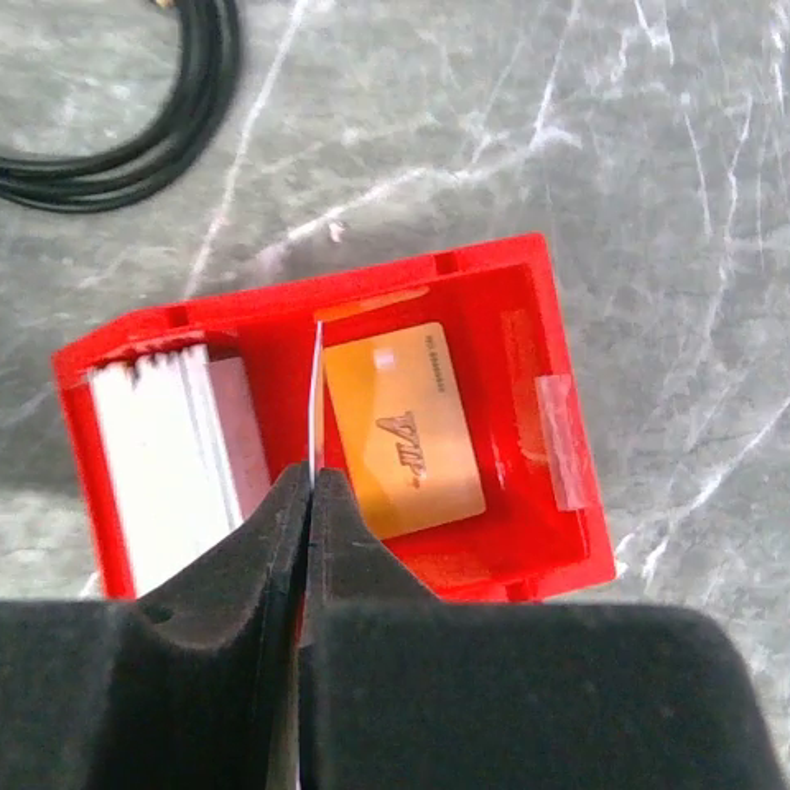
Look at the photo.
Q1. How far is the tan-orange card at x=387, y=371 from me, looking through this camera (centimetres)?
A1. 30.6 centimetres.

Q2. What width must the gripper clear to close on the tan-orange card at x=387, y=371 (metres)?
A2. 0.054 metres.

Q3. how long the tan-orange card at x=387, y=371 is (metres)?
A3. 0.085 metres.

